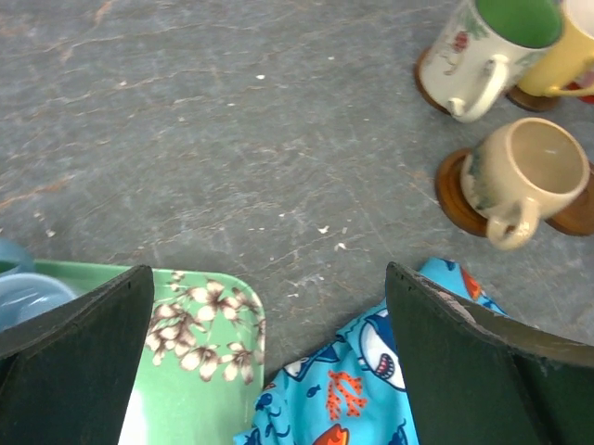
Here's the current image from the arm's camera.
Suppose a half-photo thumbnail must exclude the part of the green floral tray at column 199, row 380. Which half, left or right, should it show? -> right
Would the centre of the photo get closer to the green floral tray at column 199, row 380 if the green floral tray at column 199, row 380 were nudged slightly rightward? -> yes
